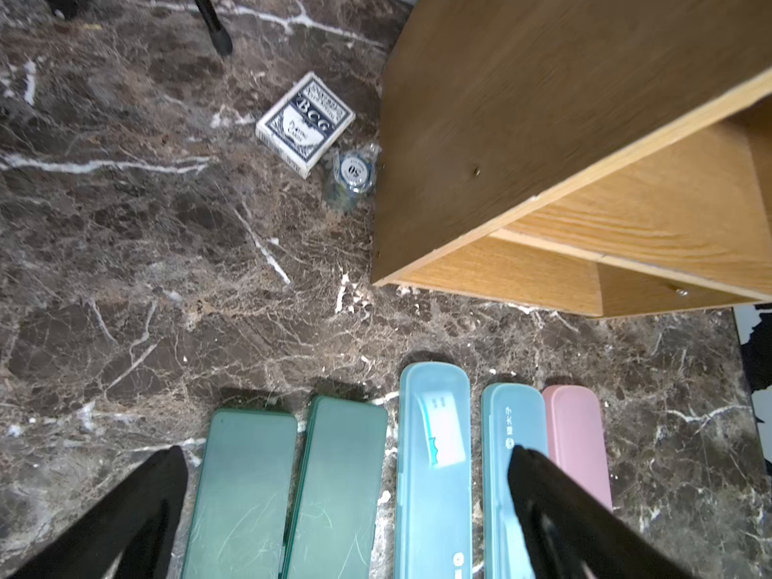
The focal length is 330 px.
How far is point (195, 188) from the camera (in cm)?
30.8
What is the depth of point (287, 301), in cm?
31.5
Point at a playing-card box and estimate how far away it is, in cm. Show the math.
Pixel: (304, 124)
Endpoints: (280, 99), (331, 146)
Apparent size = sqrt((331 - 280)^2 + (146 - 99)^2) = 69 px
Actual size ≈ 6.8 cm
Depth = focal length * actual size / apparent size = 330 * 6.8 / 69 = 32.5 cm
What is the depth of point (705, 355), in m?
0.498
